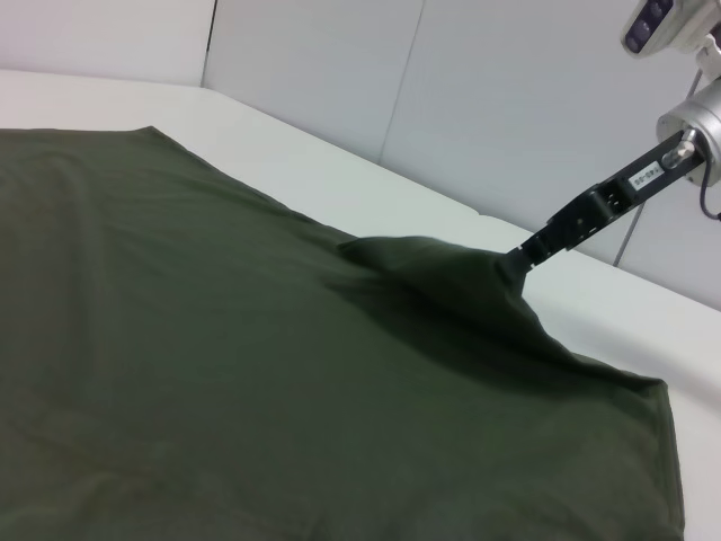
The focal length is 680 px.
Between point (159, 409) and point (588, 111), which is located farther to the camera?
point (588, 111)

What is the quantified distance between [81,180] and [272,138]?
1.292 feet

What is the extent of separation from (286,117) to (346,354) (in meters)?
0.705

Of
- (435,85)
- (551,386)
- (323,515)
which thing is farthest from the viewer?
(435,85)

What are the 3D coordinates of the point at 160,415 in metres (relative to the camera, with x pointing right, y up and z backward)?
(-0.096, -0.071, -0.347)

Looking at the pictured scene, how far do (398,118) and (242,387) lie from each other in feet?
2.178

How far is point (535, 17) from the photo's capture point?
2.758ft

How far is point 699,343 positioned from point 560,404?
276 mm

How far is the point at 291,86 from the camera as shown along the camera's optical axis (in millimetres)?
1067

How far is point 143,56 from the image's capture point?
105.3 cm

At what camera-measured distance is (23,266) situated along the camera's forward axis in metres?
0.451

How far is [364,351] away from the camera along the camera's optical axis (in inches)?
18.27

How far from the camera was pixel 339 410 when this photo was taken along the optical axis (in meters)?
0.391

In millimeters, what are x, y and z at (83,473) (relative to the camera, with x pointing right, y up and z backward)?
(-115, -85, -297)

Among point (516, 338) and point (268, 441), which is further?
point (516, 338)

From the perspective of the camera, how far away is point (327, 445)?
0.359 m

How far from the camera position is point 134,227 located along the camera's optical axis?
557mm
